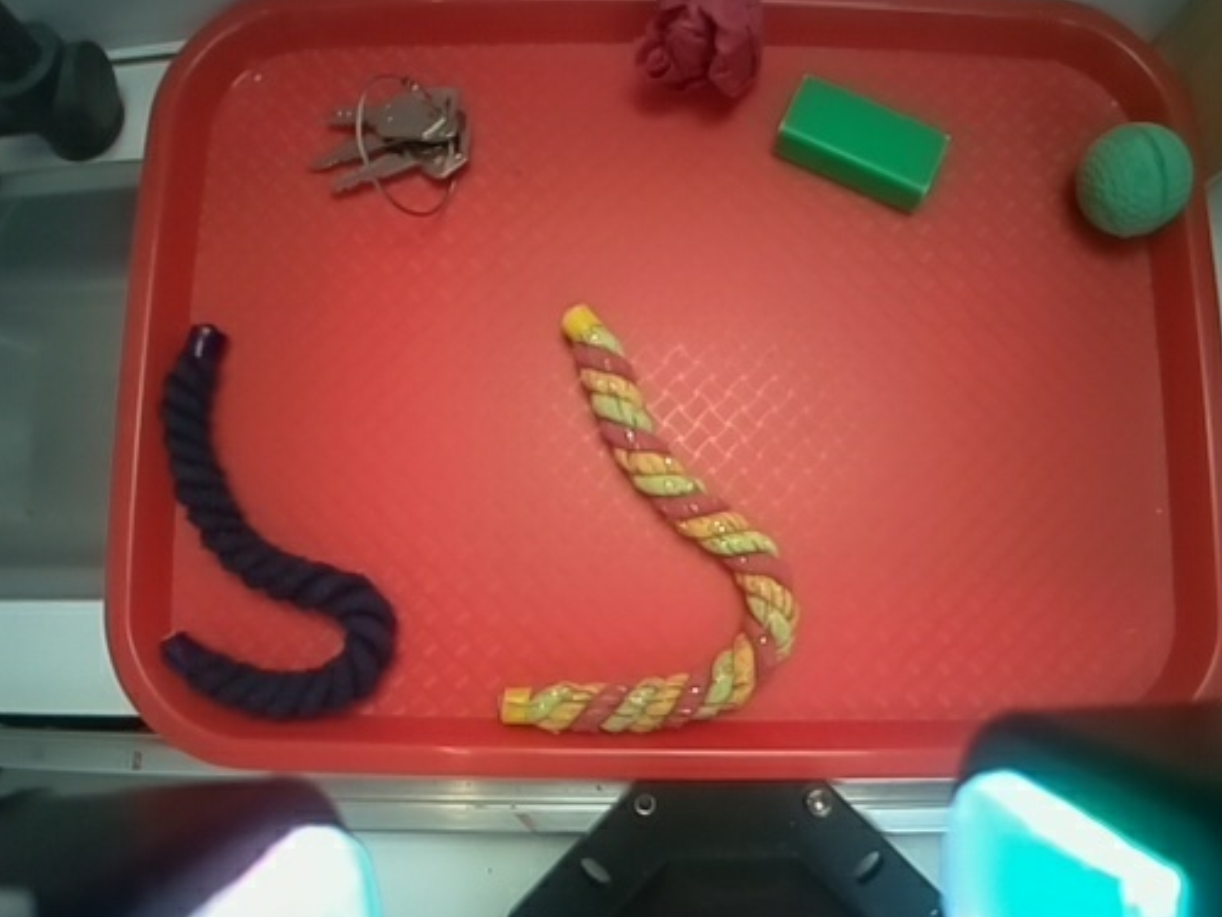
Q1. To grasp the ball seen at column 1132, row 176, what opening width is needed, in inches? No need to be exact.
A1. My estimate is 2 in.

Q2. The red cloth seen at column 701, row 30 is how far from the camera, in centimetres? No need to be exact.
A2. It's 28 cm away.

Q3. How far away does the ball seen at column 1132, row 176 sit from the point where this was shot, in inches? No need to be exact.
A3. Approximately 11 in.

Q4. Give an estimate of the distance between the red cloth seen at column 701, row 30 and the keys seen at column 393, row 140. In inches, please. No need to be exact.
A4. They're about 5 in apart.

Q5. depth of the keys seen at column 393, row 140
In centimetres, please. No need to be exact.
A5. Estimated at 31 cm.

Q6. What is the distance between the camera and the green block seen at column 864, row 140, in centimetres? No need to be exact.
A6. Looks like 30 cm.

